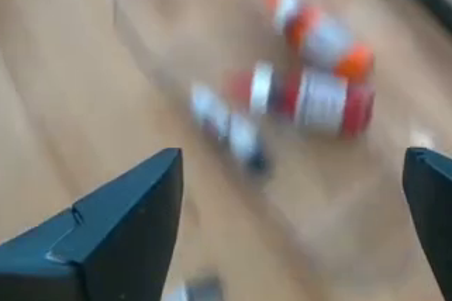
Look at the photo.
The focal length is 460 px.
**How far away from the fingertips is the white cap located at column 262, row 87?
a) 0.604 m
b) 0.287 m**
b) 0.287 m

